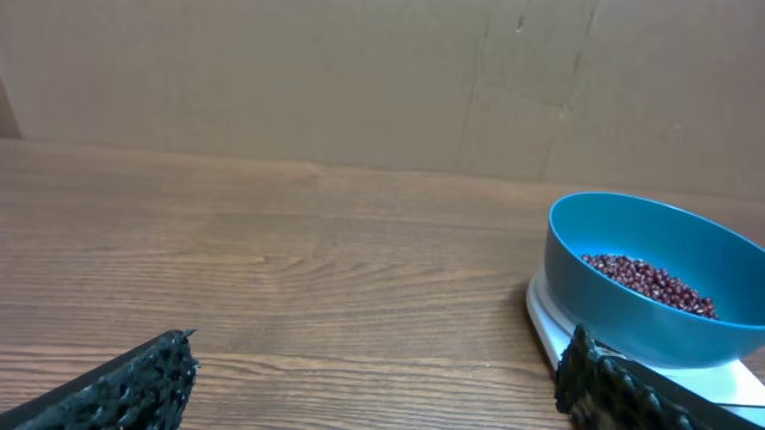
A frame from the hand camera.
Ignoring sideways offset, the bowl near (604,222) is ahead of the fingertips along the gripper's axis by 259mm.
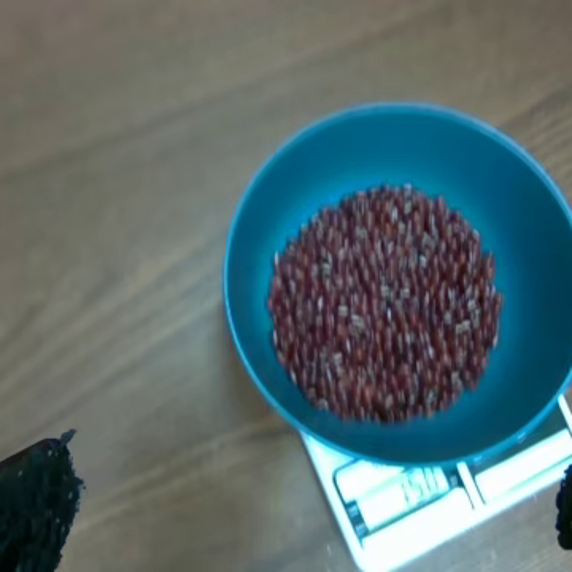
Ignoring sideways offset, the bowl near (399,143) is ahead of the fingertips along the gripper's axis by 207mm.
